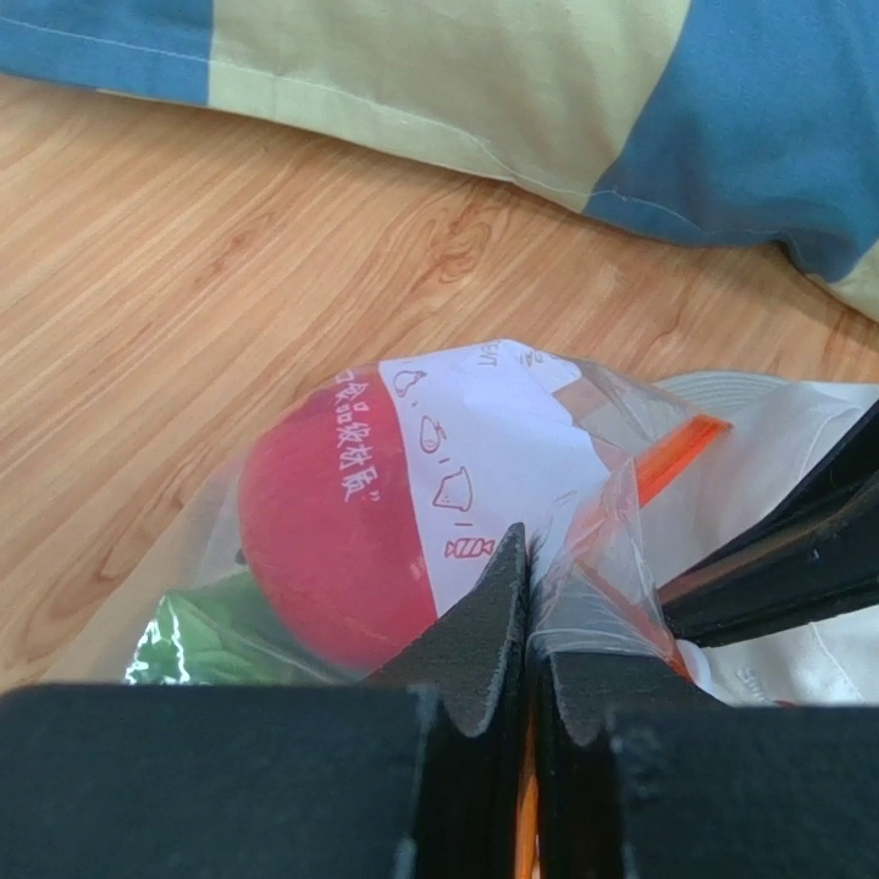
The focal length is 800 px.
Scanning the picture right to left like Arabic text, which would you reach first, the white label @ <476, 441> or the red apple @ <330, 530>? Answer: the white label
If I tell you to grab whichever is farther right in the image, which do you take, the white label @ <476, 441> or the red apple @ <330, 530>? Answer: the white label
